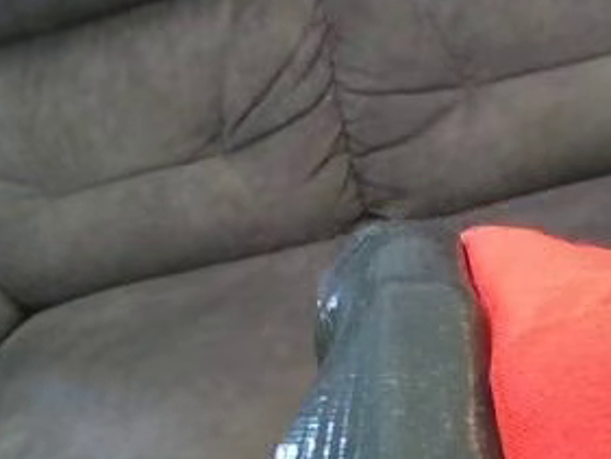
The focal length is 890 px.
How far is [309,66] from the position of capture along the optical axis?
0.978m

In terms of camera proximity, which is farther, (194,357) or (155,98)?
(155,98)

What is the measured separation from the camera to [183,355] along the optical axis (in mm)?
839

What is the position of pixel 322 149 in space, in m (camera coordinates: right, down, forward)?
(0.020, -0.091, 0.986)

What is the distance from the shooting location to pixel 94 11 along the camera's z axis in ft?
3.395

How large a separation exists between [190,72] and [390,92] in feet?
0.753

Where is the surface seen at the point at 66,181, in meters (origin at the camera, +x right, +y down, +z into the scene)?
(-0.275, -0.057, 1.058)

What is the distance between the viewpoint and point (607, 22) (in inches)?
33.69

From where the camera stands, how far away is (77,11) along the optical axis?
1037mm

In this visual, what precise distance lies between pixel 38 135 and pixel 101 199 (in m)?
0.105

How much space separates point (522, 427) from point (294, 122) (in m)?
0.939

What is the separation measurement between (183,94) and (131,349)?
0.972ft

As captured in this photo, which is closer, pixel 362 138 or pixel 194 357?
pixel 194 357

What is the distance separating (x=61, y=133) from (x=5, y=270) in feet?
0.611

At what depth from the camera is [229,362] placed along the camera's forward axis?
2.640 feet

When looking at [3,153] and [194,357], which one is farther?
[3,153]

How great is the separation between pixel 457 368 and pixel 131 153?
3.272ft

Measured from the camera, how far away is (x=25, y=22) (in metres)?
1.056

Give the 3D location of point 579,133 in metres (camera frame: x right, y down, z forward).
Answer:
(0.279, -0.098, 0.871)

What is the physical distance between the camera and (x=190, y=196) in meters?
1.017

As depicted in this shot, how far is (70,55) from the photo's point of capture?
1047 mm
